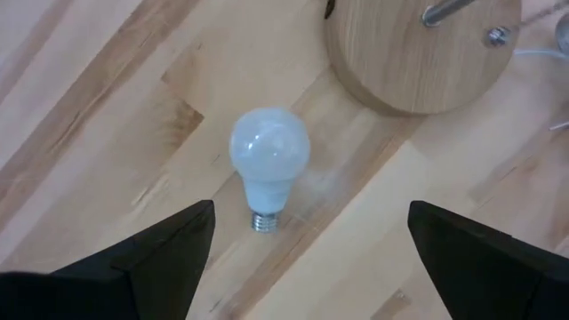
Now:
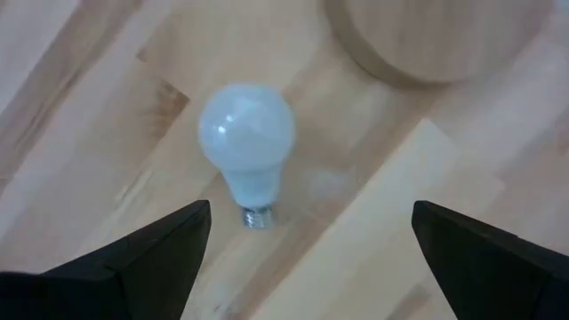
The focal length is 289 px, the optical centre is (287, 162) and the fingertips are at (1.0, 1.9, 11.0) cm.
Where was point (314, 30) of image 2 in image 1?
[314, 63]
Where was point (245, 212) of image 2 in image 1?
[254, 216]
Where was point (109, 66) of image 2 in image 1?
[137, 85]
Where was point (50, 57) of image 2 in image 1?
[86, 77]
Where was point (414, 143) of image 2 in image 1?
[398, 162]
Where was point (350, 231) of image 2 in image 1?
[342, 236]
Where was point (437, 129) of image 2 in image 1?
[417, 151]
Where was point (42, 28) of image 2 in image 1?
[82, 52]
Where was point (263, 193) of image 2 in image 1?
[276, 201]
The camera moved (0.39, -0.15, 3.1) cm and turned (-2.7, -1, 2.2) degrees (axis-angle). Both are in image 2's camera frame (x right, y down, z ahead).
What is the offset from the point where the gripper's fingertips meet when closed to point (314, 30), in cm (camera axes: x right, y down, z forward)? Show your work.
Match in image 1: (314, 63)
Lens distortion: small
Corrected for the turn = (314, 63) rotated by (2.7, 1, -2.2) degrees = (315, 46)
Disparity in y = 46 - 30 = 16 px
Pixels from centre = 46 - 162 = -116 px
Depth = (focal length * move down - pixels from centre * move ahead) / disparity = (289 * (-0.15) - (-116) * 3.1) / 16 = (-43.35 - (-359.6)) / 16 = 316.25 / 16 = 19.8 cm
Right of the camera = (x - centre x) * depth / focal length = (314 - 287) * 19.8 / 289 = 1.8 cm
Down from the camera = (y - centre y) * depth / focal length = (30 - 162) * 19.8 / 289 = -9.0 cm
From the fingertips = (right, down, depth) - fingertips = (1.8, -9.0, 19.8) - (1.0, 1.9, 11.0) = (0.8, -10.9, 8.8) cm
Between the fingers? no
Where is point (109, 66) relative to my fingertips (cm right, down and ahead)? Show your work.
Match in image 1: (137, 85)
Lens distortion: small
Corrected for the turn = (137, 85) rotated by (2.7, 1, -2.2) degrees = (138, 77)
Disparity in x = 138 - 109 = 29 px
Pixels from centre = 138 - 287 = -149 px
Depth = (focal length * move right - pixels from centre * move ahead) / disparity = (289 * 0.39 - (-149) * 3.1) / 29 = (112.71 - (-461.9)) / 29 = 574.61 / 29 = 19.8 cm
Right of the camera ~ -12.3 cm
Down from the camera ~ -6.7 cm
From the fingertips = (right, down, depth) - fingertips = (-12.3, -6.7, 19.8) - (1.0, 1.9, 11.0) = (-13.3, -8.6, 8.8) cm
Between the fingers? no
